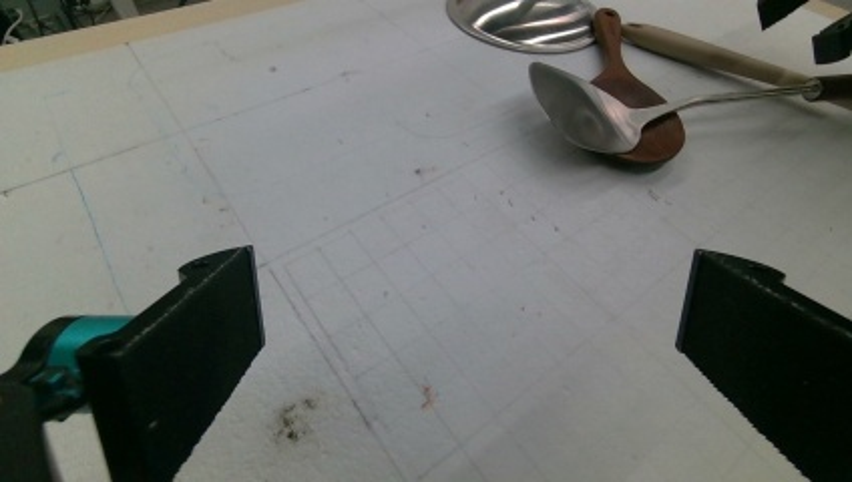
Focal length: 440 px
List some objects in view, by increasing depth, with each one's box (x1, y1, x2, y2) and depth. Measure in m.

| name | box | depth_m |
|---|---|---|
| metal ladle | [528, 62, 852, 155] | 0.268 |
| brown wooden spoon | [591, 8, 685, 167] | 0.282 |

